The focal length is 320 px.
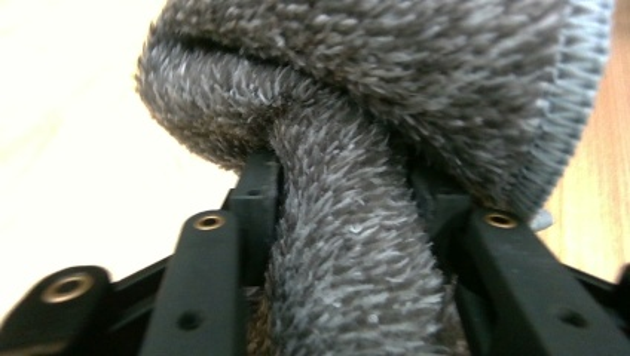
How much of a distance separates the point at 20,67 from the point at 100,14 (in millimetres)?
68

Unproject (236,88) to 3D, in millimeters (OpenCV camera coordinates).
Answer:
(-21, -24, 87)

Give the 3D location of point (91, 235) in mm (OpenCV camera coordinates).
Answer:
(-105, 27, 150)

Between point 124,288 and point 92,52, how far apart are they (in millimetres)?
220

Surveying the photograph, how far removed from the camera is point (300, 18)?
0.237 ft

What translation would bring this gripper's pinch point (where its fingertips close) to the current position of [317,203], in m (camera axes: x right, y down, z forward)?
(-0.009, 0.004, -0.036)

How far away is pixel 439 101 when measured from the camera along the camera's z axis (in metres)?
0.068

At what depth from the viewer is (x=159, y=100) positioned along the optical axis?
0.099 metres

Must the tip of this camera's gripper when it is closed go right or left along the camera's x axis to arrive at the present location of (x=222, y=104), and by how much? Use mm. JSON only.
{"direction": "left", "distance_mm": 36}

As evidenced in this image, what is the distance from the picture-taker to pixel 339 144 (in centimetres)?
8.1

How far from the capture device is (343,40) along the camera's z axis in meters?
0.070

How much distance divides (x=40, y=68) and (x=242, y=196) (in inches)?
8.68

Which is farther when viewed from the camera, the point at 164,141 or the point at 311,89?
the point at 164,141

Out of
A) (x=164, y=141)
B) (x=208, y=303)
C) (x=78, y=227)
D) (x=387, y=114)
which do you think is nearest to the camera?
(x=208, y=303)

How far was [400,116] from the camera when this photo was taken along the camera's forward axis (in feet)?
0.248

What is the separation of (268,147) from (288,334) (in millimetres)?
54

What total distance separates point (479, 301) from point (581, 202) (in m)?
0.149

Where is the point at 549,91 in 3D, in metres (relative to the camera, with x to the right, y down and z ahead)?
(0.045, -0.017, 0.061)

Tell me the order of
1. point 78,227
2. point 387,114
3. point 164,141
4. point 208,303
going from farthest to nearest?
point 164,141 → point 78,227 → point 387,114 → point 208,303

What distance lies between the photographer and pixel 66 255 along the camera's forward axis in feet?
0.472

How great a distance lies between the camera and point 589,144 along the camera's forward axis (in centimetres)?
18.8

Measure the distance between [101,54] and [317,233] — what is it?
0.227 metres

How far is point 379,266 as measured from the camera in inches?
2.61

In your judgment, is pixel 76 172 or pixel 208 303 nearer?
pixel 208 303

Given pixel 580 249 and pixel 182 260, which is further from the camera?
pixel 580 249

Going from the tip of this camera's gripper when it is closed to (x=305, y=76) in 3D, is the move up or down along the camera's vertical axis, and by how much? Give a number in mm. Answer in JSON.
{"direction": "up", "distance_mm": 28}

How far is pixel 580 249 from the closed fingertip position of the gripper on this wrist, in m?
0.129
